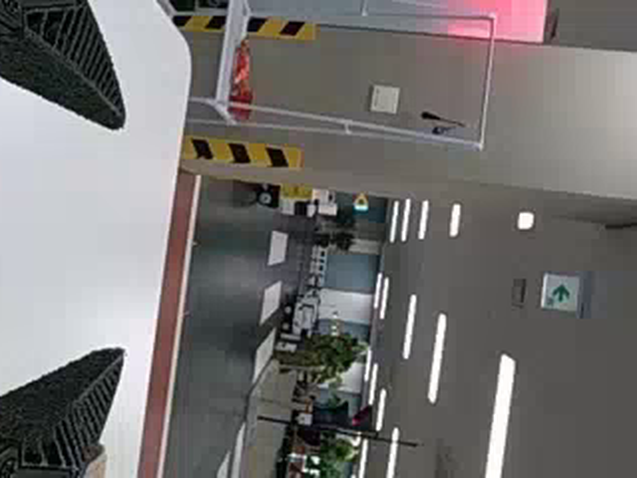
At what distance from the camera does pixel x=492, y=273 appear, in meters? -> 4.713 m
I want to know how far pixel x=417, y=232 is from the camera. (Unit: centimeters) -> 938.3 cm
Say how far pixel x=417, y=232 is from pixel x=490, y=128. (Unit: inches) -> 294.4 in
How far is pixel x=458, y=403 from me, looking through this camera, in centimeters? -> 522.9 cm
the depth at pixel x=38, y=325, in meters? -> 0.331 m
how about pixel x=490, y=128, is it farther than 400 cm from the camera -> No
